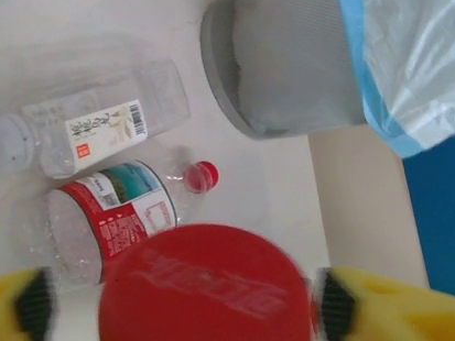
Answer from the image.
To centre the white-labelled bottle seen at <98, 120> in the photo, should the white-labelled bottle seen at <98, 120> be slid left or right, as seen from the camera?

Right.

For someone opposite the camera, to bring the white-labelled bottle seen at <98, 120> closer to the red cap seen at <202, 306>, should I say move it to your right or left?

Left.

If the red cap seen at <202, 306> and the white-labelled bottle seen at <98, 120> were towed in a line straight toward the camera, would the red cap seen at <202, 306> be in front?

Yes.

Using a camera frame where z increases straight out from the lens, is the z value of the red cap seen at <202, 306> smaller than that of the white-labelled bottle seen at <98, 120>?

Yes.

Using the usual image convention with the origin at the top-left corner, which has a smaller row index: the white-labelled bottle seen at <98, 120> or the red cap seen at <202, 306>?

The white-labelled bottle.

